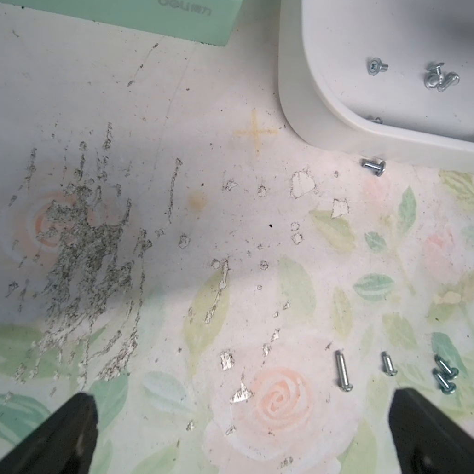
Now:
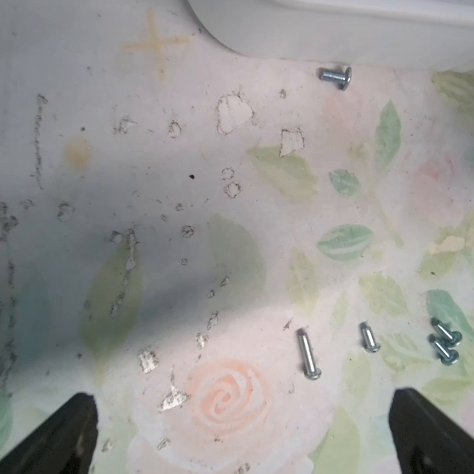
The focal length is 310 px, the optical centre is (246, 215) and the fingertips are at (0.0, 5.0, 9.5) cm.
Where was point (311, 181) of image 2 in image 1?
[352, 238]
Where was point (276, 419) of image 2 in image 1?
[315, 423]
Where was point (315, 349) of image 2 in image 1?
[347, 368]
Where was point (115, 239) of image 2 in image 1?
[214, 264]
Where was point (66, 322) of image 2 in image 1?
[174, 323]
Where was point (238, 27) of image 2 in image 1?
[312, 128]
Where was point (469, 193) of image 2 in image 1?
[464, 260]
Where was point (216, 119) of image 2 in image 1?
[290, 187]
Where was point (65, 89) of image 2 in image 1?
[194, 157]
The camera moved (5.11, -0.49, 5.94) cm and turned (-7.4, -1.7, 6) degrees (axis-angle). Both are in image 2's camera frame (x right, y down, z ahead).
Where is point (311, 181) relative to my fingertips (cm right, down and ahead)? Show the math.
Same point in image 1: (352, 238)
Lens distortion: small
Without the rotation = (352, 238) rotated by (7.4, 1.7, -6) degrees = (362, 186)
Disparity in x = 362 - 311 = 51 px
Pixels from centre = 362 - 246 = 116 px
Depth = (focal length * move right - pixels from centre * move ahead) / disparity = (310 * 5.11 - 116 * 5.94) / 51 = (1584.1 - 689.04) / 51 = 895.06 / 51 = 17.6 cm
Right of the camera = (x - centre x) * depth / focal length = (311 - 246) * 17.6 / 310 = 3.7 cm
Down from the camera = (y - centre y) * depth / focal length = (181 - 215) * 17.6 / 310 = -1.9 cm
Offset = (right, down, depth) - fingertips = (3.7, -1.9, 17.6) - (0.0, 5.0, 9.5) = (3.7, -6.9, 8.1) cm
Between the fingers? no
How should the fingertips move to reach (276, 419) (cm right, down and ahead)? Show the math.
Same point in image 1: (315, 423)
Lens distortion: small
Without the rotation = (315, 423) rotated by (7.4, 1.7, -6) degrees = (337, 363)
Disparity in x = 337 - 276 = 61 px
Pixels from centre = 337 - 246 = 91 px
Depth = (focal length * move right - pixels from centre * move ahead) / disparity = (310 * 5.11 - 91 * 5.94) / 61 = (1584.1 - 540.54) / 61 = 1043.56 / 61 = 17.1 cm
Right of the camera ~ 1.7 cm
Down from the camera ~ 10.5 cm
Offset = (right, down, depth) - fingertips = (1.7, 10.5, 17.1) - (0.0, 5.0, 9.5) = (1.7, 5.5, 7.6) cm
Between the fingers? no
